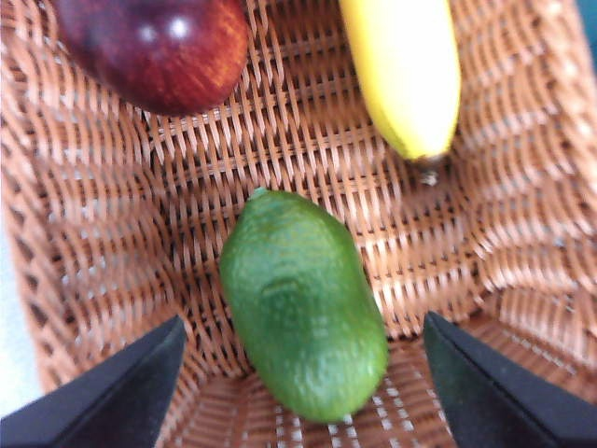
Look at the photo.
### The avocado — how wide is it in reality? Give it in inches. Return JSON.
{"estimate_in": 2.0}

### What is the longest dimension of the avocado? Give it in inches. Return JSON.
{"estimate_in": 3.5}

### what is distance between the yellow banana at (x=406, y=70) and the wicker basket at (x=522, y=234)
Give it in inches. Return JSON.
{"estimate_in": 3.0}

